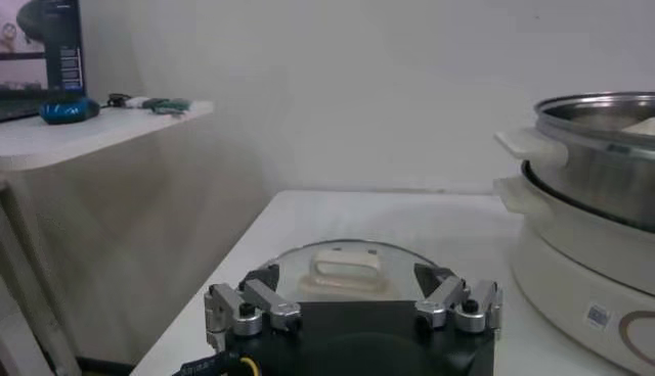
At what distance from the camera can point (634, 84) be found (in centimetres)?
56.7

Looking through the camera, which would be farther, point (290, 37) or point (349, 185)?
point (349, 185)

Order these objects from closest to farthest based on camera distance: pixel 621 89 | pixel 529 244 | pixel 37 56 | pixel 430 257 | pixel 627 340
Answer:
pixel 627 340 → pixel 529 244 → pixel 430 257 → pixel 621 89 → pixel 37 56

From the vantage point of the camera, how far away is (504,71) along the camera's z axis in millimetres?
596

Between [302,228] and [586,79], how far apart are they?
21.95 inches

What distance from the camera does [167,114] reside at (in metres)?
0.499

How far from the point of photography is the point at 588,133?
27.8 centimetres

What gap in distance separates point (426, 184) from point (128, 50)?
69.7 cm

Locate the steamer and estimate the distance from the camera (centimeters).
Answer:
(599, 255), 29.1 centimeters

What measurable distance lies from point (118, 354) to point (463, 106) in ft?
4.260

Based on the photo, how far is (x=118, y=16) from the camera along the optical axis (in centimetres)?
69.1

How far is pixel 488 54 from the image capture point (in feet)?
1.936

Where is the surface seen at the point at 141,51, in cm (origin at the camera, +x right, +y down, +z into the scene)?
(-40.3, -29.8, 71.1)

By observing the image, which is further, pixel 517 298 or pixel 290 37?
pixel 290 37

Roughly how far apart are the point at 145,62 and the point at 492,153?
74.7 cm

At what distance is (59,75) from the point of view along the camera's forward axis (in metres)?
0.628

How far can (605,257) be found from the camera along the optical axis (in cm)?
28.7

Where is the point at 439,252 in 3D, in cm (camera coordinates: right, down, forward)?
(16.3, 9.2, 50.3)
